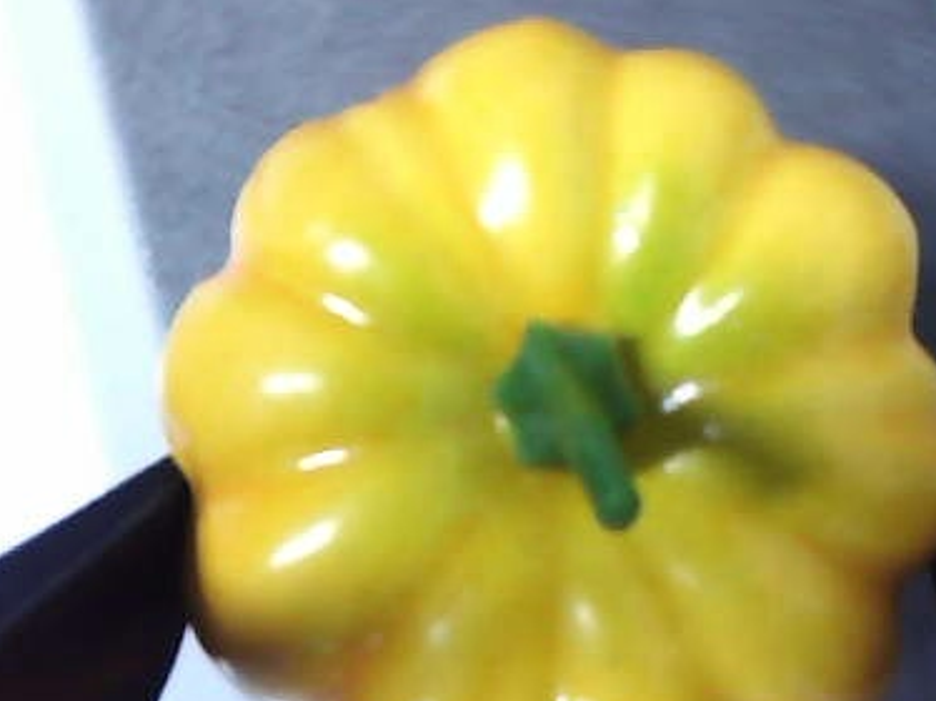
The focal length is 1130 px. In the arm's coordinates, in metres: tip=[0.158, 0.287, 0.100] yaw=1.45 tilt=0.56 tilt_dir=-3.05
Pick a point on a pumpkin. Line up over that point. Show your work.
Pumpkin: pixel (569, 414)
Where the gripper would land: (572, 480)
Gap right in the image ≈ 0.004 m
Gap up in the image ≈ 0.007 m
Image right, in the arm's axes = (cos(yaw), sin(yaw)) = (cos(1.45), sin(1.45)) = (0.121, 0.993)
Image up, in the arm's axes = (-sin(yaw), cos(yaw)) = (-0.993, 0.121)
Move = gap right × image right + gap up × image up = 0.004 × (0.121, 0.993) + 0.007 × (-0.993, 0.121) = (-0.006, 0.005) m
Goal = tip + move = (0.158, 0.287) + (-0.006, 0.005) = (0.152, 0.292) m
Length of the move = √((-0.006)² + 0.005²) = 0.008 m
Lined up to begin with (within 0.02 m)? 0.008 < 0.02, so yes
